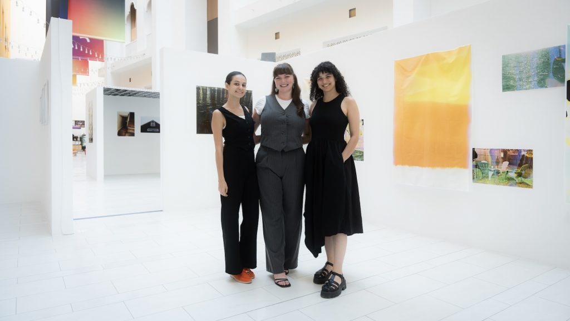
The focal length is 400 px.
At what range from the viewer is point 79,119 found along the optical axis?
1200 inches

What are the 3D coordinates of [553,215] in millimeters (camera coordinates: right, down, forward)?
(2603, 529, 3852)

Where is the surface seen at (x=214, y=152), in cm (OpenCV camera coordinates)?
(-130, -15, 727)

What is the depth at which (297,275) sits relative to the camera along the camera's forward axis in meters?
3.60

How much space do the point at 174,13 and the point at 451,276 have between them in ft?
53.5

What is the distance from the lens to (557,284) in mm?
3363

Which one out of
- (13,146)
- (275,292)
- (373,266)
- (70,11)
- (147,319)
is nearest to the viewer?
(147,319)

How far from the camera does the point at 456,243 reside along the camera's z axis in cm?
467

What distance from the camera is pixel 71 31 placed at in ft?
16.9

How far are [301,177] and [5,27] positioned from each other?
8431 mm

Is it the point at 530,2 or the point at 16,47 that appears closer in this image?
the point at 530,2

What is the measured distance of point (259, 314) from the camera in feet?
9.05

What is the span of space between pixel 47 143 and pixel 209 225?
106 inches

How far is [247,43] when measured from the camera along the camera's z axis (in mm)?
14656

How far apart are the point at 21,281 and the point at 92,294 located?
80 centimetres

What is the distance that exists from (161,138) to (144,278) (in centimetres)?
386

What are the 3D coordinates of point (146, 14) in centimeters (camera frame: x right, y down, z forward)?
(-646, -684, 1856)

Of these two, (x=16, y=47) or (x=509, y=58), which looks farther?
(x=16, y=47)

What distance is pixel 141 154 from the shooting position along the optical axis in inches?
564

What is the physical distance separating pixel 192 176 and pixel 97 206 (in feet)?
6.57

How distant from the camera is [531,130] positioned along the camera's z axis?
4004 mm

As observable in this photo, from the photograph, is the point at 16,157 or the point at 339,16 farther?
the point at 339,16

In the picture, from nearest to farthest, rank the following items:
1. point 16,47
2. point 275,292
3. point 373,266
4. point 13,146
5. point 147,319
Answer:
point 147,319, point 275,292, point 373,266, point 13,146, point 16,47
